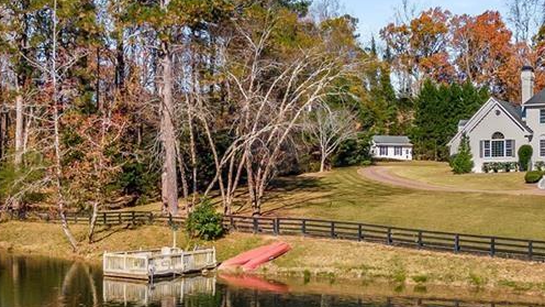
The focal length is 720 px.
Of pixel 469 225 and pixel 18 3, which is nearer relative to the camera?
pixel 469 225

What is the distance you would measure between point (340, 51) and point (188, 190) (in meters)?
18.1

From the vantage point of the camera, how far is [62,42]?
56.4 m

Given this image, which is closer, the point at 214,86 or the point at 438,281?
the point at 438,281

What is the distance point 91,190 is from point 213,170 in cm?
1771

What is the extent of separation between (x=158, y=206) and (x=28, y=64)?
545 inches

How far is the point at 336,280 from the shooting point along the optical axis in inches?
1420

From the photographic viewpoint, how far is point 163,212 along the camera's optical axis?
163 ft

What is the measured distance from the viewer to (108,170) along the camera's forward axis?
46.9 m

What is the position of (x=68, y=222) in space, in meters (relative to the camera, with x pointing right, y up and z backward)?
(-14.07, -4.86, -52.50)

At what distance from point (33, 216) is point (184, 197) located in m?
11.3

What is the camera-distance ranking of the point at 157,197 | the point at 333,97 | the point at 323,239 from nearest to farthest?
the point at 323,239, the point at 157,197, the point at 333,97

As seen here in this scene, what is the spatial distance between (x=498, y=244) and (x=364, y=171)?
39758 mm

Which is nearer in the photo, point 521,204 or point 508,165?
point 521,204

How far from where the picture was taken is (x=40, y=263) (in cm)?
4304

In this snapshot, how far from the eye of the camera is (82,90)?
5381cm

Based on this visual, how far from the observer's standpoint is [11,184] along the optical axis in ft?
165

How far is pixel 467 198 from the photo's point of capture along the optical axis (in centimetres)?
5187

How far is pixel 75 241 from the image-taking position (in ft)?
155

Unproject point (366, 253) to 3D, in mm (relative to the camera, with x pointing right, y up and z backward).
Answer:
(5015, -5328, -38182)

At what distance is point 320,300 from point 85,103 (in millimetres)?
28322

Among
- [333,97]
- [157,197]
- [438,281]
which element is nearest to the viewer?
[438,281]

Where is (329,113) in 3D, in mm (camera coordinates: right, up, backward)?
(5515, 3802, -69823)
